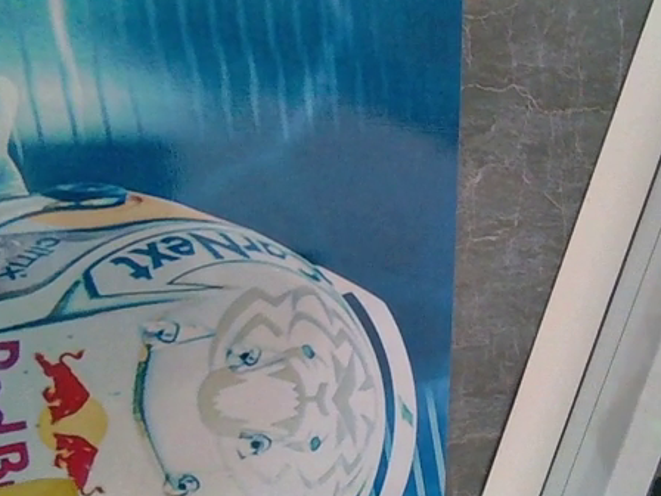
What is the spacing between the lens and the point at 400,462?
17.9 cm

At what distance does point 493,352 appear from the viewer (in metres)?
0.19

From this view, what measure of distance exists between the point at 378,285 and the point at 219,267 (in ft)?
0.15

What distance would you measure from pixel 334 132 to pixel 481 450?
0.378ft

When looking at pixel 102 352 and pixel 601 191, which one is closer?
pixel 102 352

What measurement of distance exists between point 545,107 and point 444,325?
0.07m

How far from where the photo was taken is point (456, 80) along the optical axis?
17.1 cm

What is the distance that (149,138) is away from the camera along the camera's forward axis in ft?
0.48

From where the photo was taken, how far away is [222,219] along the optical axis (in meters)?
0.15

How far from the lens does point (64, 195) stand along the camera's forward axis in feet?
0.46

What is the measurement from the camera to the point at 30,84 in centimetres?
13.7

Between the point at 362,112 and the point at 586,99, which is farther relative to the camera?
the point at 586,99

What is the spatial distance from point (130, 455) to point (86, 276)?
4.9 cm

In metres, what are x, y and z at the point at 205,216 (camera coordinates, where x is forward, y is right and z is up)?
(0.152, -0.032, 0.008)

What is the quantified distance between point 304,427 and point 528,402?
8.0cm

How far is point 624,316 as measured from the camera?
0.20 meters

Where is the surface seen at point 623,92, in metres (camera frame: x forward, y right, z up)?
(0.189, 0.096, 0.051)

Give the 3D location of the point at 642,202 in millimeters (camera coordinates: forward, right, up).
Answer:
(197, 108, 16)

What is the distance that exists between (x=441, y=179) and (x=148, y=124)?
8.2 centimetres

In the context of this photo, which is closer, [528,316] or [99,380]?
[99,380]

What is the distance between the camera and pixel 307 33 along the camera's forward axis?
156mm
